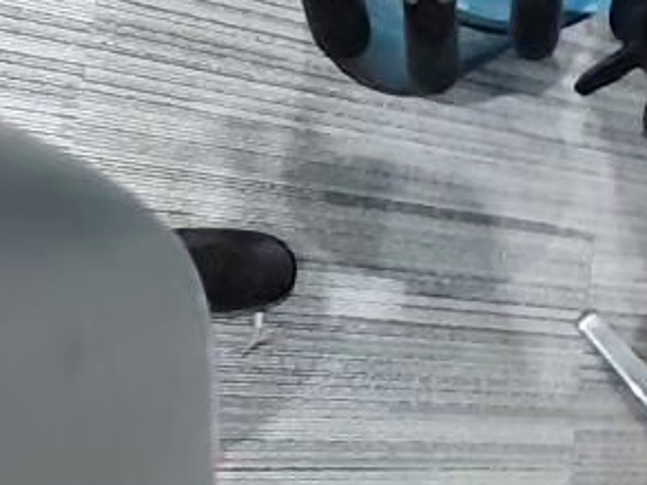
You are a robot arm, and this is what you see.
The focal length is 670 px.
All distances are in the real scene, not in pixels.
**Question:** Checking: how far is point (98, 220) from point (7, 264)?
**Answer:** 2.9 cm.

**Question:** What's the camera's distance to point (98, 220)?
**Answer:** 17.1 cm.

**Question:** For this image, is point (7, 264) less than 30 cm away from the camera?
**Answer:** Yes.

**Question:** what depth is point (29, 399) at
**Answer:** 14.2 cm.

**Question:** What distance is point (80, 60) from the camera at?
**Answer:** 56.1 cm.

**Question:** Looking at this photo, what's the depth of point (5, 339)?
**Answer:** 14.0 cm.

